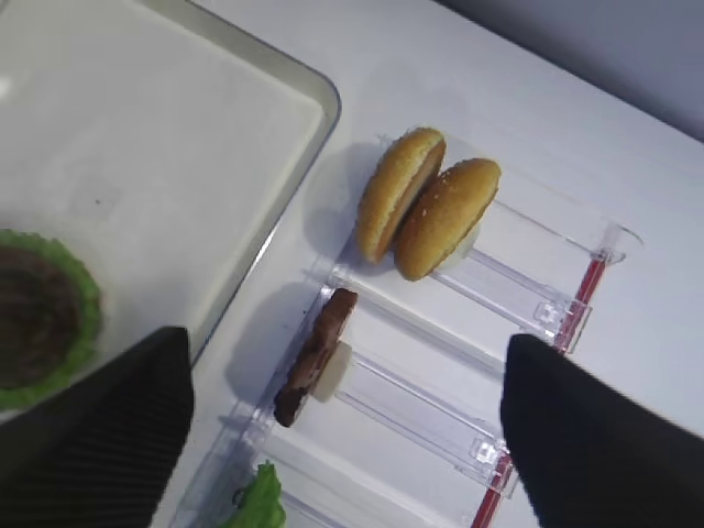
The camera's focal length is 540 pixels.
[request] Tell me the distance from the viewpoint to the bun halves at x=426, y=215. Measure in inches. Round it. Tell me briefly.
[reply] From the viewpoint of this photo, the bun halves at x=426, y=215 is 13 inches away.
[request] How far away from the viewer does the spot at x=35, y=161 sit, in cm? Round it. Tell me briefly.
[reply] Along the camera's viewing axis, the spot at x=35, y=161 is 40 centimetres out.
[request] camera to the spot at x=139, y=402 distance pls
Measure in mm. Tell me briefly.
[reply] The range from the camera to the spot at x=139, y=402 is 94 millimetres.
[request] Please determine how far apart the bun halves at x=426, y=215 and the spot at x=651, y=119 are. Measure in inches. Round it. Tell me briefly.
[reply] The straight-line distance between the bun halves at x=426, y=215 and the spot at x=651, y=119 is 9 inches.
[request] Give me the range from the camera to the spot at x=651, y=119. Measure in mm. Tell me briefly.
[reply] The estimated depth of the spot at x=651, y=119 from the camera is 429 millimetres.
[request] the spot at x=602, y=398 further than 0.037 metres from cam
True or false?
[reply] true
